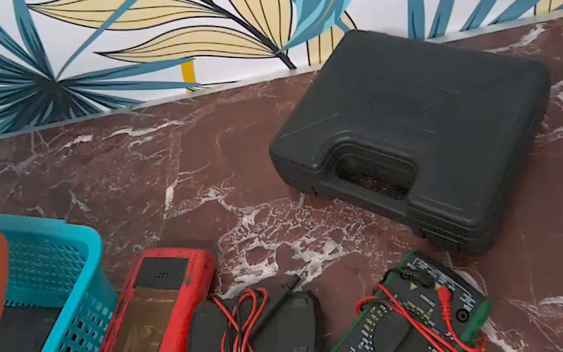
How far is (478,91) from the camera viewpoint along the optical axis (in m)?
0.44

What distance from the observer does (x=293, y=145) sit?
1.592 ft

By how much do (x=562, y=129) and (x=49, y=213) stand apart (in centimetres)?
63.1

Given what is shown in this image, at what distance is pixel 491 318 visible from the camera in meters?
0.39

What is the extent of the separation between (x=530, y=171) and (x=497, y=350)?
0.558ft

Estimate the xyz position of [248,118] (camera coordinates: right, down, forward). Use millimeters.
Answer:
(-40, -70, 630)

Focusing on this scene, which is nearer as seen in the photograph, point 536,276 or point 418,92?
point 536,276

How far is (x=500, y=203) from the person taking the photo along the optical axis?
38.7cm

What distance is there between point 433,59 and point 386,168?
0.12m

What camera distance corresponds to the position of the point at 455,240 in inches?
15.78

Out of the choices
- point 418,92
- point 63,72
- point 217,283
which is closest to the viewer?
point 418,92

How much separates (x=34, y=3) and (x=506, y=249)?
630 mm

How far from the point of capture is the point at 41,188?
69.8 centimetres

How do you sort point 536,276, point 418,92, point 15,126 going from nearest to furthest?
point 536,276 → point 418,92 → point 15,126

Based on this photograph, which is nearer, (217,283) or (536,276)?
(536,276)

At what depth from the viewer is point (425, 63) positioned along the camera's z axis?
0.48 metres

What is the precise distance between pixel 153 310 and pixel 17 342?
0.465 ft

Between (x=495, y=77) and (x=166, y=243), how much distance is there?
391 mm

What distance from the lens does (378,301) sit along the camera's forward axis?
15.53 inches

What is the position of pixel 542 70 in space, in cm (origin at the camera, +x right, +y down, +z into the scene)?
(24.8, -9.4, 43.0)

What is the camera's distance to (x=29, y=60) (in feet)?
2.35

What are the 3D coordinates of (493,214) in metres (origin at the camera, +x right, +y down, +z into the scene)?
(0.177, 0.029, 0.381)

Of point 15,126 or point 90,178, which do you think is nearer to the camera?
point 90,178
